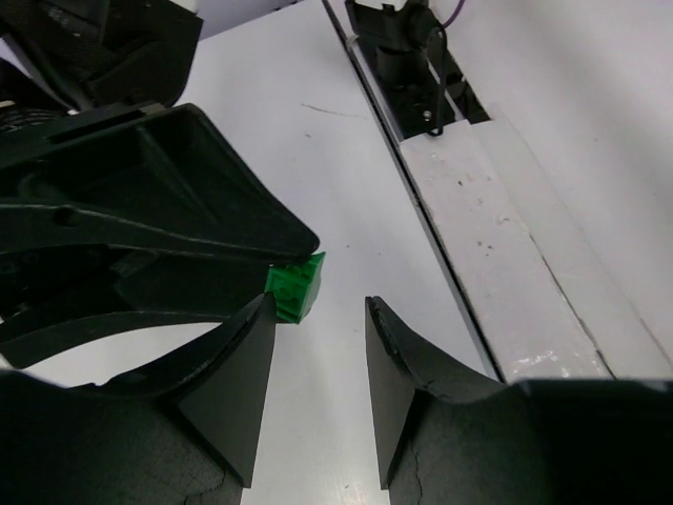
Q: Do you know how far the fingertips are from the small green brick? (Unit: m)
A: Distance from the claw tips to the small green brick is estimated at 0.012 m.
